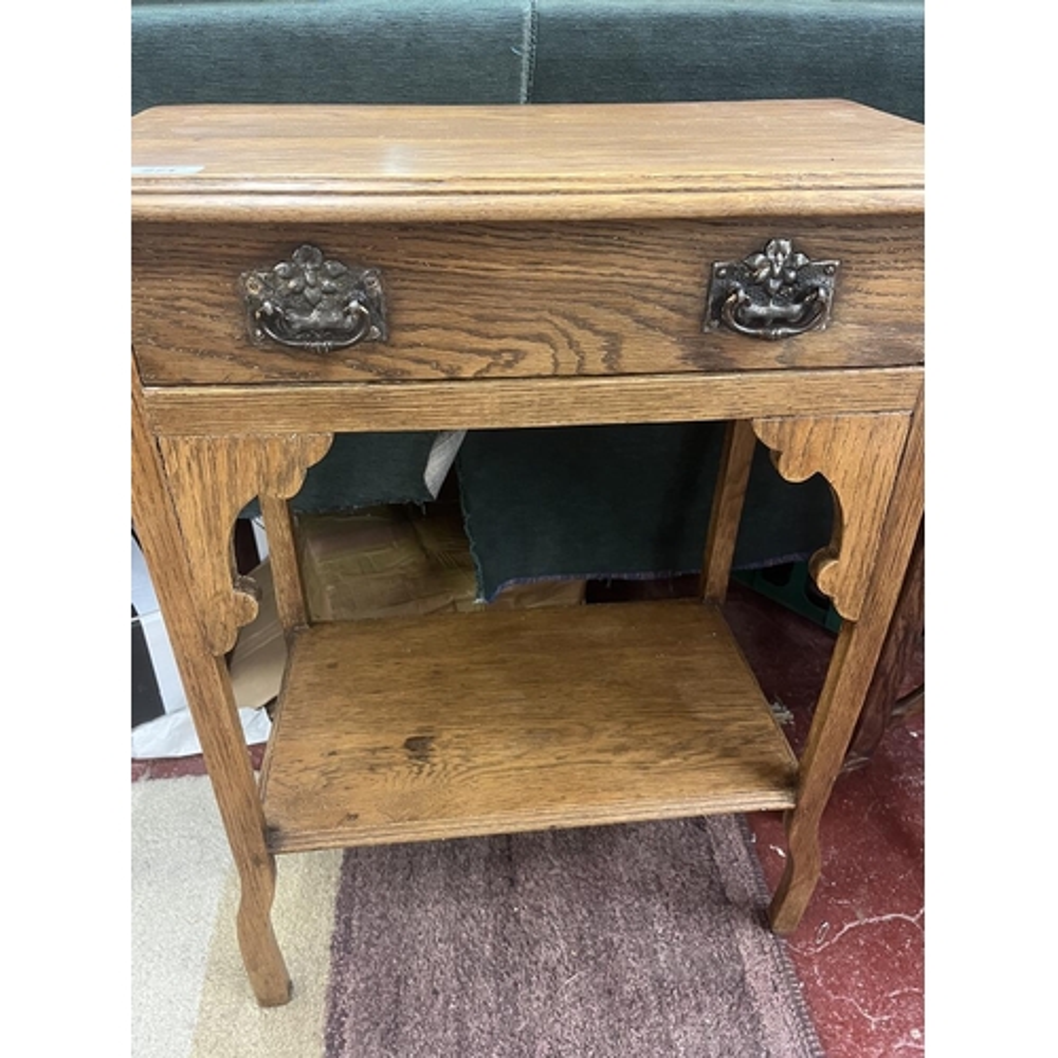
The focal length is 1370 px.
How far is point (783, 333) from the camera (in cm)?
93.0
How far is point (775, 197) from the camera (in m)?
0.866
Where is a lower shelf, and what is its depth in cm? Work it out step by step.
Position in the image: (519, 724)
Edge pixels: (269, 745), (769, 712)
Apparent size = √((769 - 269)² + (745 - 712)²) = 501 px
Real size ≈ 46.4 cm
Distance = focal length × real size / apparent size = 1370 × 46.4 / 501 = 126.9 cm
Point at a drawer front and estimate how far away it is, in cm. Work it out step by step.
Position in the image: (521, 299)
Edge pixels: (134, 305), (921, 293)
Apparent size = √((921 - 134)² + (305 - 293)²) = 787 px
Real size ≈ 51.8 cm
Distance = focal length × real size / apparent size = 1370 × 51.8 / 787 = 90.2 cm
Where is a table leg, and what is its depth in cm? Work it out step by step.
Position in the image: (208, 712)
Edge pixels: (138, 381), (278, 1004)
Apparent size = √((278 - 138)² + (1004 - 381)²) = 639 px
Real size ≈ 49.1 cm
Distance = focal length × real size / apparent size = 1370 × 49.1 / 639 = 105.3 cm
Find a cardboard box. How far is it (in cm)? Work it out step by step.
Position in the image: (373, 585)
Edge pixels: (242, 631), (580, 580)
Apparent size = √((580 - 242)² + (631 - 580)²) = 342 px
Real size ≈ 38.3 cm
Distance = focal length × real size / apparent size = 1370 × 38.3 / 342 = 153.4 cm
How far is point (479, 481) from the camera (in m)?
1.459
